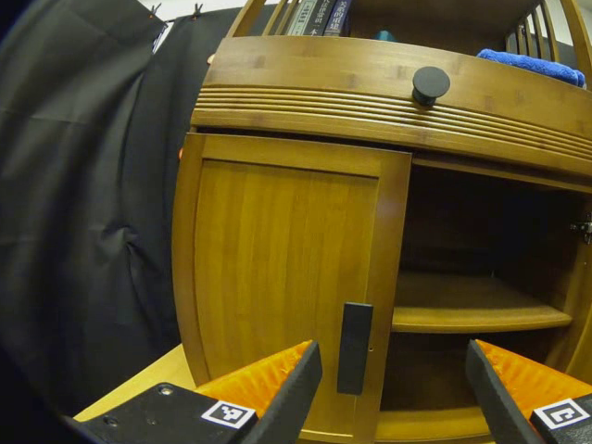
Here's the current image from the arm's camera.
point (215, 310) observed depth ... 35.6 cm
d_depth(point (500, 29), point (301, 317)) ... 14.4 cm
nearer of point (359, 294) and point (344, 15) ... point (359, 294)
